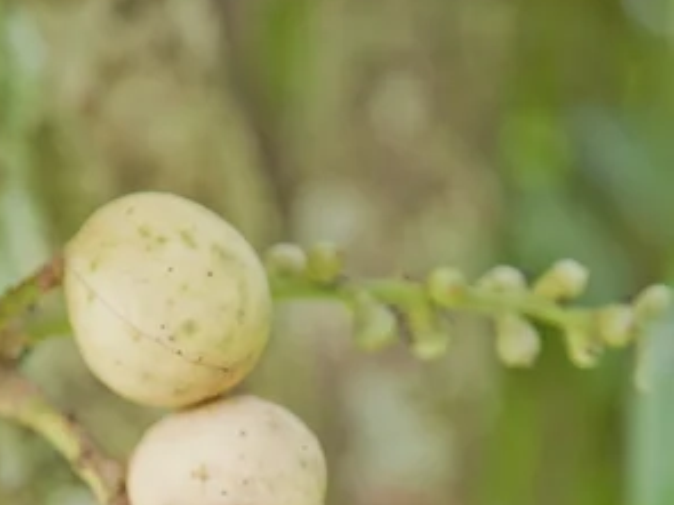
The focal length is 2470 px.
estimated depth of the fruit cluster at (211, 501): 13.5 inches
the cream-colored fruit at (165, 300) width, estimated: 1.2 inches
